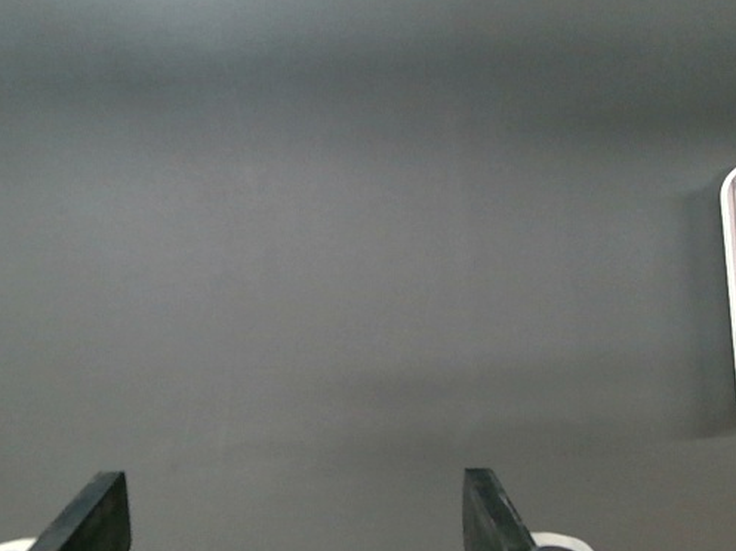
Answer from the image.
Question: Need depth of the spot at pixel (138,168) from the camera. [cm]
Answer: Roughly 55.8 cm

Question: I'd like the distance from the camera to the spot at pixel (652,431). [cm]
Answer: Roughly 59.3 cm

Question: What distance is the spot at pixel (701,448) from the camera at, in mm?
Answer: Roughly 596 mm

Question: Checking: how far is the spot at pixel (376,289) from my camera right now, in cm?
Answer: Roughly 57.5 cm

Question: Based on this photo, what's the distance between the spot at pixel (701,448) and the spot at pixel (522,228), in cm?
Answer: Roughly 28.9 cm

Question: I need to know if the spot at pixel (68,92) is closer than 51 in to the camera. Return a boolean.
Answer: True

